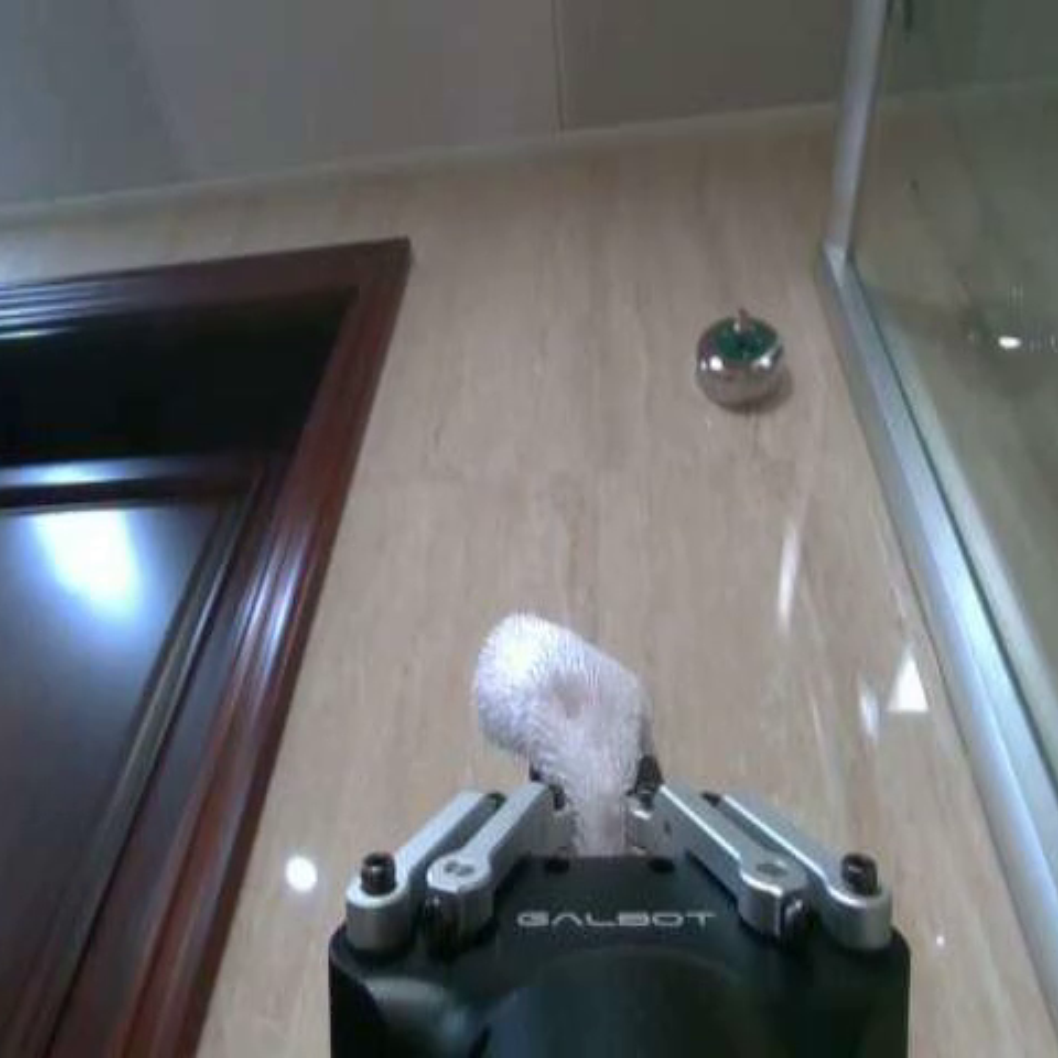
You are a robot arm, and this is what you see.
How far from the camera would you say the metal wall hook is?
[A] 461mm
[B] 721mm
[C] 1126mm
[B] 721mm
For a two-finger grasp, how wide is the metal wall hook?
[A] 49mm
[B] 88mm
[B] 88mm
